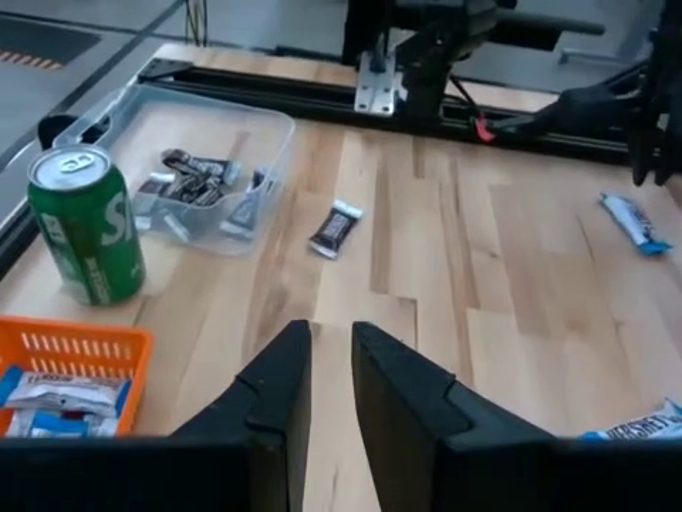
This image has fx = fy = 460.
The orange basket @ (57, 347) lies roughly 26.6cm from the fingertips.
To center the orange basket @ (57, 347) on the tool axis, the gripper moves 16.9cm left and 10.7cm down.
